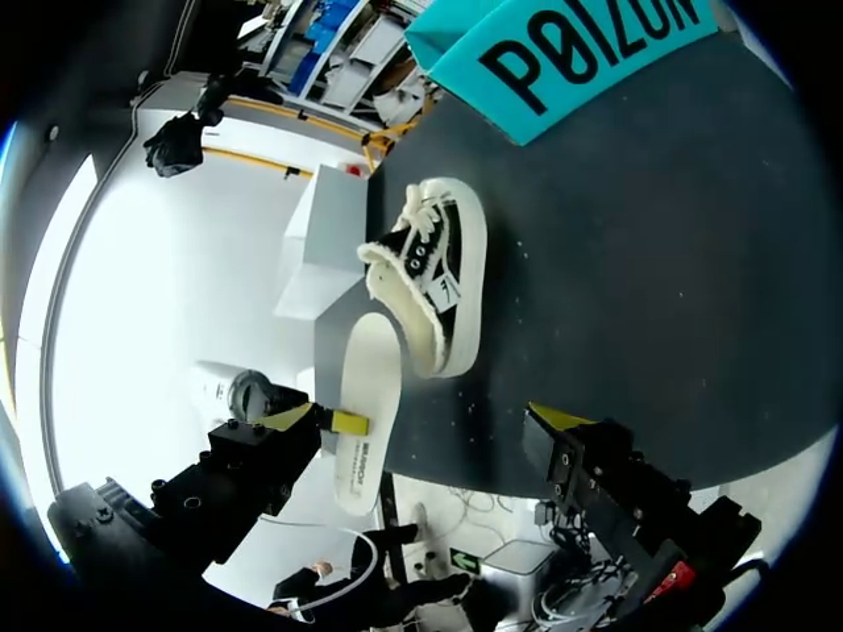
the shoe near <426, 263> span across: 138 mm.
camera range to the shoe near <426, 263>: 288 mm.
